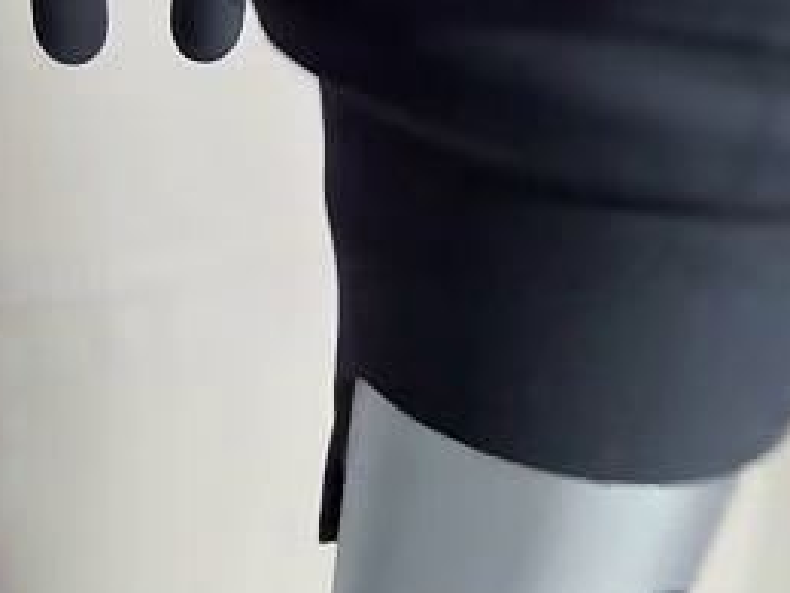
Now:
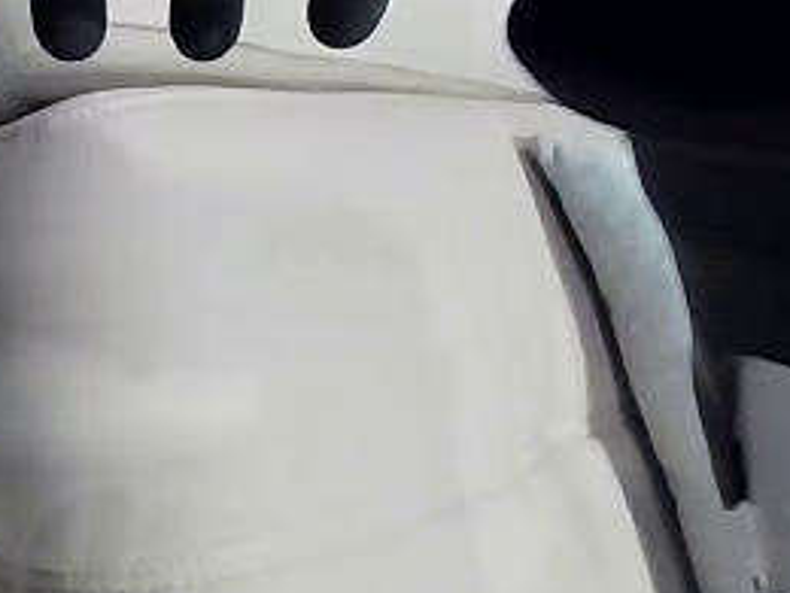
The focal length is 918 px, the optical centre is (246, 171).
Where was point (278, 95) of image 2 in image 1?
out of view
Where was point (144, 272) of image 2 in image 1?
out of view
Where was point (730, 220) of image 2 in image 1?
on the gripper
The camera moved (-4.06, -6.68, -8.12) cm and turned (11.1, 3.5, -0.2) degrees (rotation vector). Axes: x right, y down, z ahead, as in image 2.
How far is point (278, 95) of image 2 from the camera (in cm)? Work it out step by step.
In image 1: out of view, so can't triangulate
Estimated depth ≈ 38.3 cm
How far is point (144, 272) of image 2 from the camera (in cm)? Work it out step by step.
In image 1: out of view, so can't triangulate
Estimated depth ≈ 36.7 cm
